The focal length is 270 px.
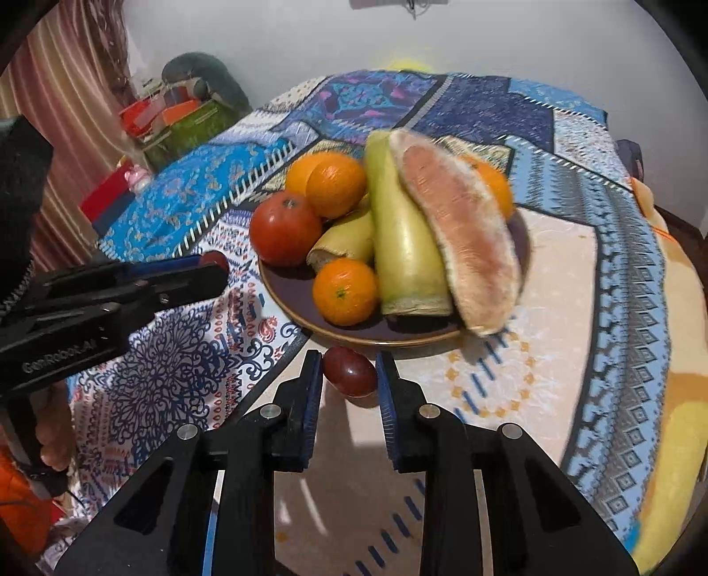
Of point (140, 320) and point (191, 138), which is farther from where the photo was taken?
point (191, 138)

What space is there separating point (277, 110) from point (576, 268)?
50.0cm

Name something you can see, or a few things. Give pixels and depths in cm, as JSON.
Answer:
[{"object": "brown plate", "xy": [398, 337], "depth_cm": 13.1}]

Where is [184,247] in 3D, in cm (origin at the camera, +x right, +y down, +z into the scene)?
(-16.4, -4.7, 24.0)

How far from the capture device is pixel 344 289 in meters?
0.128

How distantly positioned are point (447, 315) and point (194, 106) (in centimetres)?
159.5

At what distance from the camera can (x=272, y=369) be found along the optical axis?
15.2cm

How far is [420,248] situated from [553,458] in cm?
12.9

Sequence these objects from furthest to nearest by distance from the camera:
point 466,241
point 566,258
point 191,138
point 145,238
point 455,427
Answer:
point 191,138 > point 145,238 > point 566,258 > point 466,241 > point 455,427

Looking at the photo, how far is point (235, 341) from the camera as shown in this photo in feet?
0.549

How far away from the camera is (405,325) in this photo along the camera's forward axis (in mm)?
138

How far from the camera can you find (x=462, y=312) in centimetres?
10.8

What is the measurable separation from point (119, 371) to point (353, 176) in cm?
23.6

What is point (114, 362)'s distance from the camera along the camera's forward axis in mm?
169

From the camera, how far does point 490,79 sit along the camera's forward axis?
0.334 metres

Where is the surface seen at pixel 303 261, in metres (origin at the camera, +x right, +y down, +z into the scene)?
(-0.026, -0.020, 0.169)

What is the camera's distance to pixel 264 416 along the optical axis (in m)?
0.074
